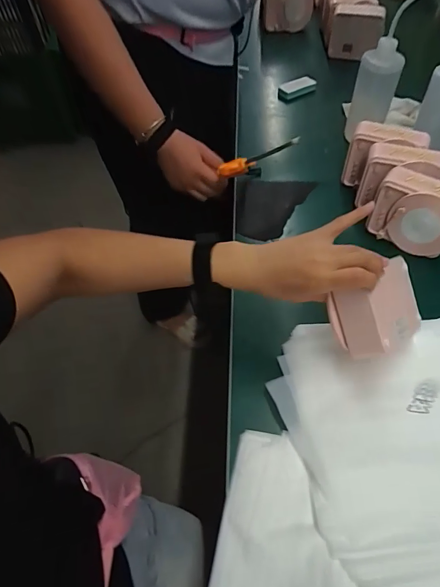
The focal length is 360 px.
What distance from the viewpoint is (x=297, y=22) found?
115.1 centimetres

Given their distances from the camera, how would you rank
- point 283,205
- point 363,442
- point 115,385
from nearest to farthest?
point 363,442 → point 283,205 → point 115,385

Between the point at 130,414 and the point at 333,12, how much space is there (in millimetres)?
1111

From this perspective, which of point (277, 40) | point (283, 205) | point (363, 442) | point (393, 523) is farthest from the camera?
point (277, 40)

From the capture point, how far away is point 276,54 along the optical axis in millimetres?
1145

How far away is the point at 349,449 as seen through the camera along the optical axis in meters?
0.364

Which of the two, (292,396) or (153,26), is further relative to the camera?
(153,26)

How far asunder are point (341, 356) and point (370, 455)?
0.424 ft

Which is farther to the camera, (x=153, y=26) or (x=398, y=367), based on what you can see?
(x=153, y=26)

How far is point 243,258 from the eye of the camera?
385mm

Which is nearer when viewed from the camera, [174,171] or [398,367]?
[398,367]

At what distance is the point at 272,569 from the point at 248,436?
0.135 m

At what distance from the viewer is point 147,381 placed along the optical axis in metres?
0.929

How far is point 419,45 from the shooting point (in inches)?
68.11

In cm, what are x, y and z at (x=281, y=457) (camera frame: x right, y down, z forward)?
(6.9, 18.7, 36.4)

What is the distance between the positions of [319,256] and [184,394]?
2.272 ft

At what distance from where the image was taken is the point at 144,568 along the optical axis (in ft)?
1.263

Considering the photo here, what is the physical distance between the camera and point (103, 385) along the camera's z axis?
2.951 ft

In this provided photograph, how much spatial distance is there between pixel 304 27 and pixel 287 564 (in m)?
1.322

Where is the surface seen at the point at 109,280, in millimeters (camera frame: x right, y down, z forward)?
(-119, -6, 405)

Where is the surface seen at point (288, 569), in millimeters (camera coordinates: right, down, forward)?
(63, 260, 286)

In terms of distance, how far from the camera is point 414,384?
1.354 feet

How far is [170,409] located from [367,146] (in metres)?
0.728
